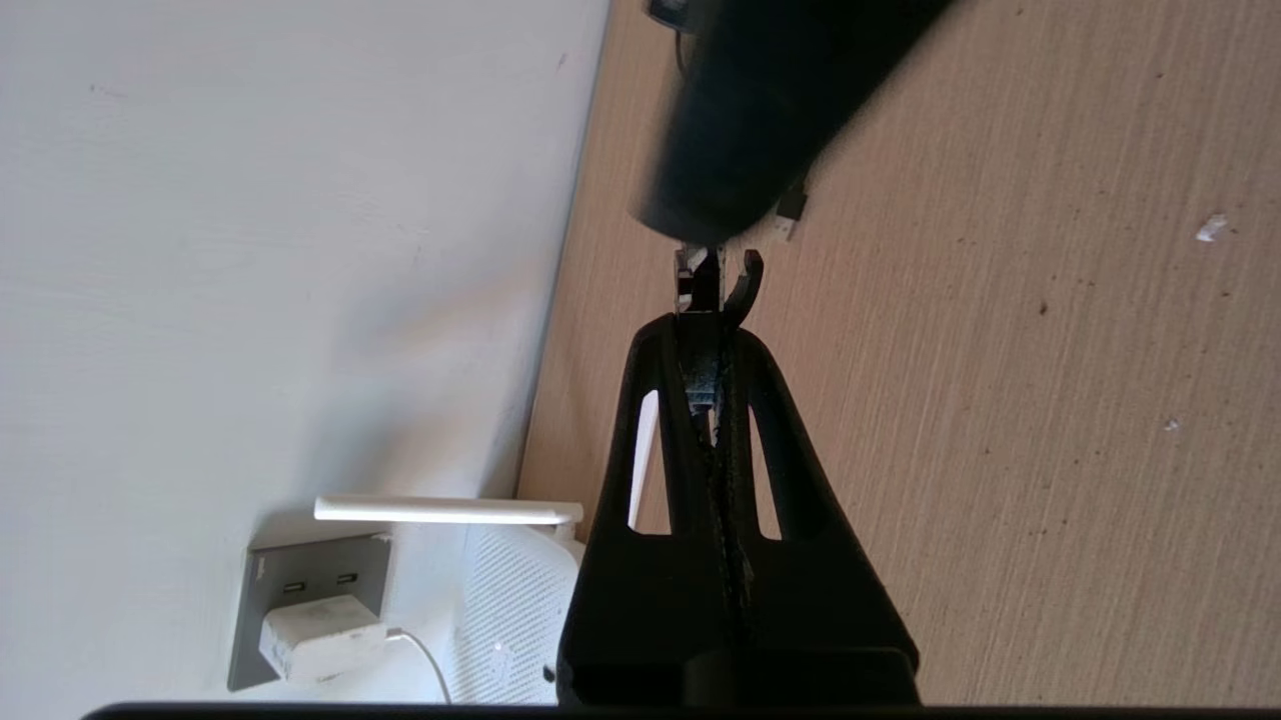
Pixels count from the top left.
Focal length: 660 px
Question: Width of the white adapter at <322, 638> please.
Answer: 1.8 inches.

Question: Give me the depth of the white adapter at <322, 638>.
Answer: 15.1 inches.

Question: Distance, the wall socket at <313, 571> to the white adapter at <322, 638>?
Answer: 1.7 inches.

Question: Report the depth value at the wall socket at <313, 571>.
Answer: 16.1 inches.

